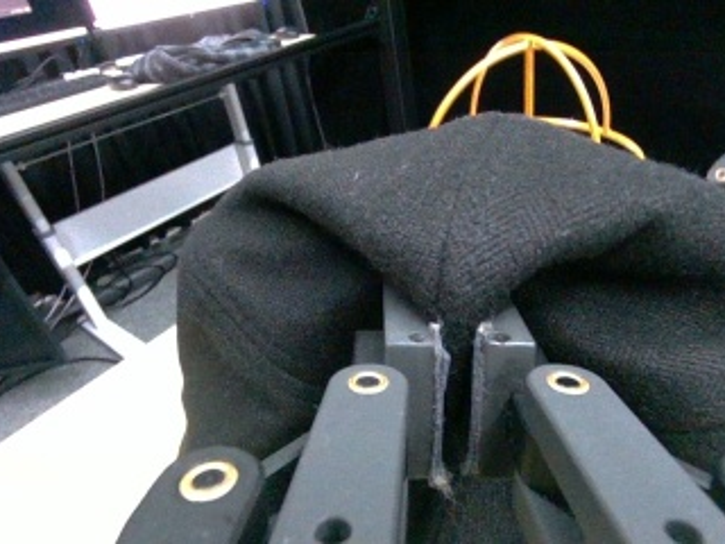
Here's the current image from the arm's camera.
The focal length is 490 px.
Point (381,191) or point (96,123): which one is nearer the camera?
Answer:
point (381,191)
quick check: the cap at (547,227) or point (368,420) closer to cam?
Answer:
point (368,420)
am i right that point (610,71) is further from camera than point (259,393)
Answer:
yes
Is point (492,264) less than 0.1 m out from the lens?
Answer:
yes
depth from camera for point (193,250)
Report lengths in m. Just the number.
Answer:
0.128
